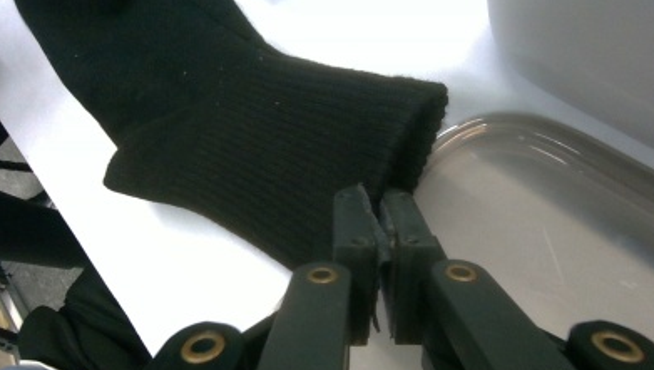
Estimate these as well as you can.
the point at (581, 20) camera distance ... 8 cm.
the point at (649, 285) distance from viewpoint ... 10 cm.
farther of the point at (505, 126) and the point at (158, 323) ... The point at (158, 323).
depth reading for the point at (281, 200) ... 14 cm.
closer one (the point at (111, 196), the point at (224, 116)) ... The point at (224, 116).
